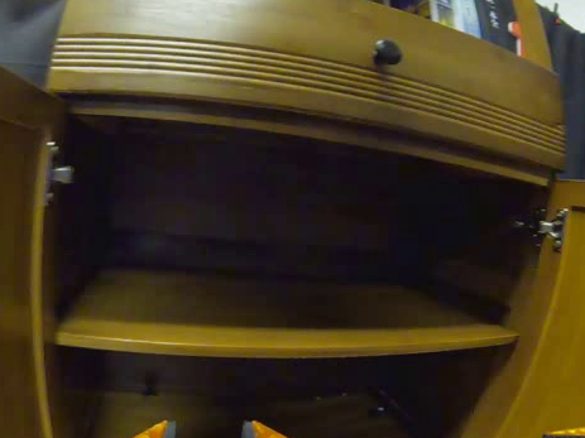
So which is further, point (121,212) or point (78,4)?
point (121,212)
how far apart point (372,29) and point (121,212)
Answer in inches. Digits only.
18.8
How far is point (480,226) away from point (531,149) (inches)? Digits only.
8.0
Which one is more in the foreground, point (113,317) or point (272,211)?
point (113,317)
